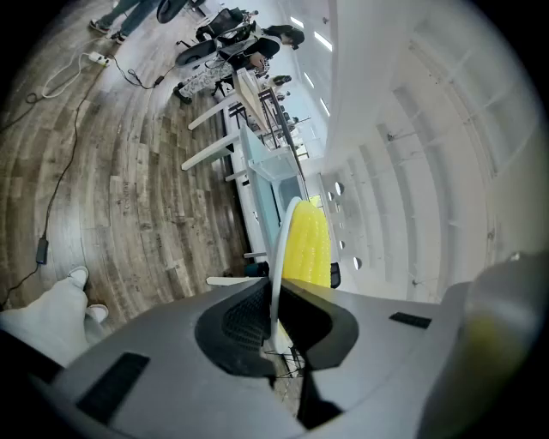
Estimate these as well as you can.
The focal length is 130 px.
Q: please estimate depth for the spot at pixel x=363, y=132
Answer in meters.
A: Roughly 3.373 meters.
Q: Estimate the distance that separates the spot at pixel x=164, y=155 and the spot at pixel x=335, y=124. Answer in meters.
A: Roughly 4.149 meters.
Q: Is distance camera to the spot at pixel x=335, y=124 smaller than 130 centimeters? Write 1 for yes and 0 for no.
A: 0
